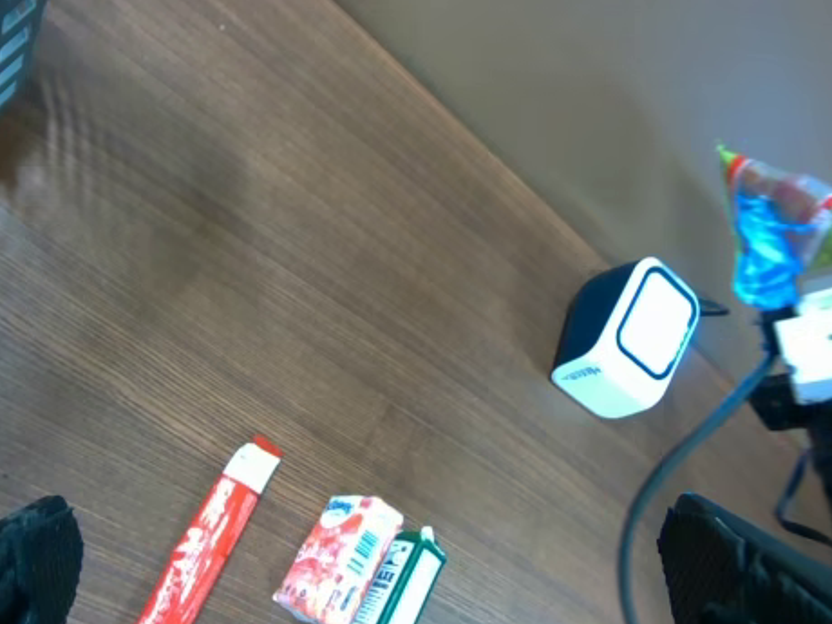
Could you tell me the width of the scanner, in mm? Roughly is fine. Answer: 102
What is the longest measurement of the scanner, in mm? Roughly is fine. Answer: 144
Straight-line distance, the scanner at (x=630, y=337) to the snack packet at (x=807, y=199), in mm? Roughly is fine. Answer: 173
